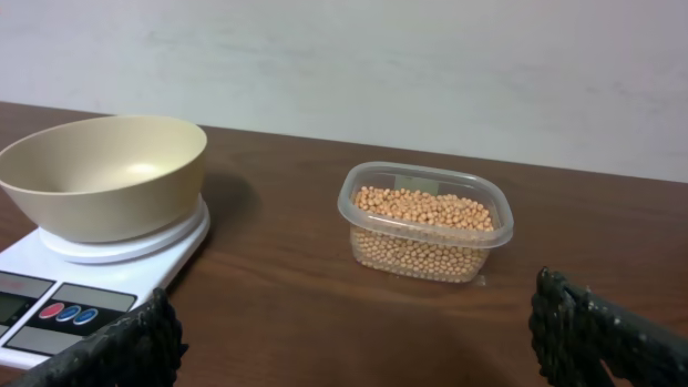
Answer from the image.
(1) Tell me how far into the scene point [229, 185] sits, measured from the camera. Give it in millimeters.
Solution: 478
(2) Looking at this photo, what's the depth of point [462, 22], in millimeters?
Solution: 514
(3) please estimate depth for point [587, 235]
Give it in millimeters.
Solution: 432
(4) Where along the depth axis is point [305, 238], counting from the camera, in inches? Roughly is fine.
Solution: 15
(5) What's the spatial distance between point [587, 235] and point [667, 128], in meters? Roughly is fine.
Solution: 0.27
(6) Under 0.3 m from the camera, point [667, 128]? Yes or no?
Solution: No.
